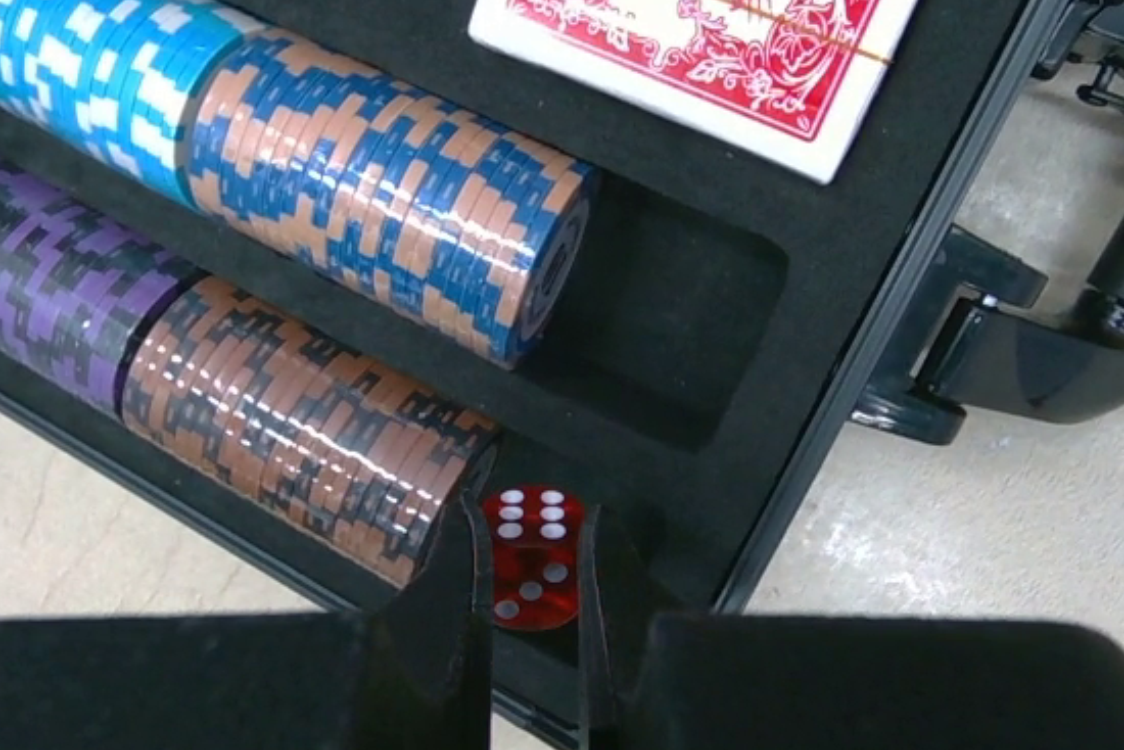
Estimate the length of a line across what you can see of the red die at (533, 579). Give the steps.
Real span ≈ 2.2 cm
Opposite edges: (533, 487), (533, 630)
Apparent span = 630 − 487 = 143 px
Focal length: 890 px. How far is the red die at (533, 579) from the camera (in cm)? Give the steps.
Distance from the camera = focal length × real span / apparent span = 890 × 2.2 / 143 = 13.7 cm
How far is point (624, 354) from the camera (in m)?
0.18
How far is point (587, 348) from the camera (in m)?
0.18
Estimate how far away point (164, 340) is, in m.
0.17
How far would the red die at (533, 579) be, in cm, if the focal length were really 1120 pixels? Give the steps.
Distance from the camera = focal length × real span / apparent span = 1120 × 2.2 / 143 = 17.2 cm
